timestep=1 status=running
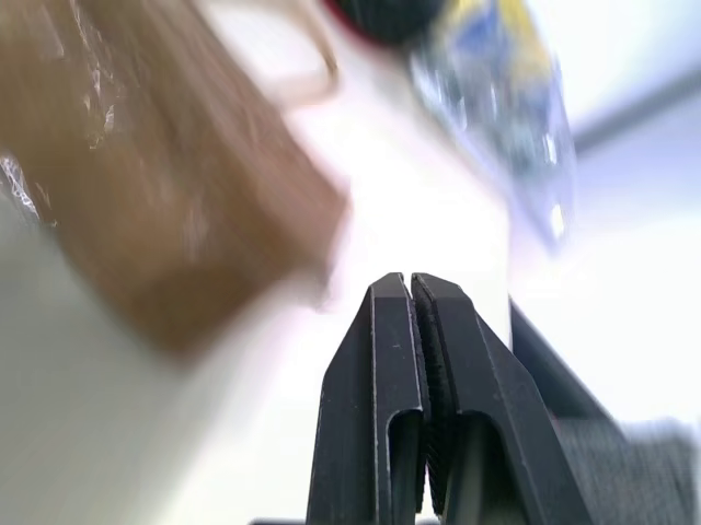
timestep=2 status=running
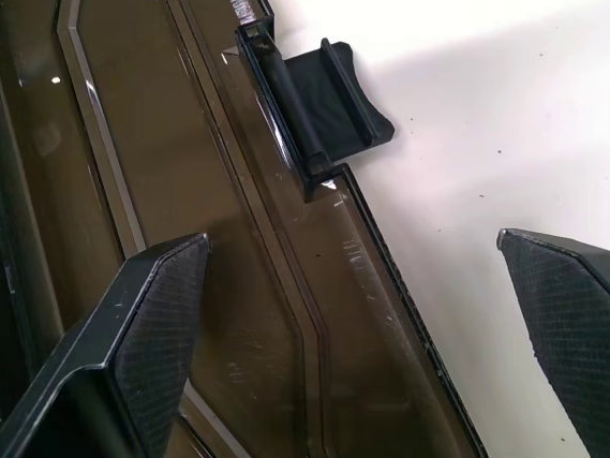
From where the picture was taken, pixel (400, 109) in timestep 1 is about 14 in away.
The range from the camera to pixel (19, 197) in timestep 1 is 5 in.
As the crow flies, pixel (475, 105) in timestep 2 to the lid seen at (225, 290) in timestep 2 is 3 in.
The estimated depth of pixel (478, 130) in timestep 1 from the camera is 14 in.
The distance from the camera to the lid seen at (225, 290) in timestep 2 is 4 in.
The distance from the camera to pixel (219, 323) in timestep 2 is 4 in.
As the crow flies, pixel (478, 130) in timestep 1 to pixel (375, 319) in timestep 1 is 13 in.
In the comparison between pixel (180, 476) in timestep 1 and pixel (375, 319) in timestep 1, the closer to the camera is pixel (375, 319) in timestep 1.
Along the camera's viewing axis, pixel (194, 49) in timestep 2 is 5 in out.
